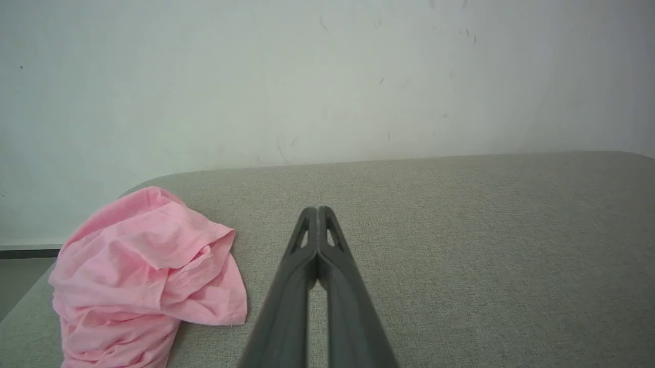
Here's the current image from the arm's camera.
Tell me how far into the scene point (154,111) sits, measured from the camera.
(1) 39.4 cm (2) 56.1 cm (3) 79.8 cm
2
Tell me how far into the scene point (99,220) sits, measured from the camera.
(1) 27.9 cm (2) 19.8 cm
1
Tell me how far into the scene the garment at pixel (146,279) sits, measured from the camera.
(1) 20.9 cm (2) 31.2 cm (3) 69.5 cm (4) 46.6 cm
1
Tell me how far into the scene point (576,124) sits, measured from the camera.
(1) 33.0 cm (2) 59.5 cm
2
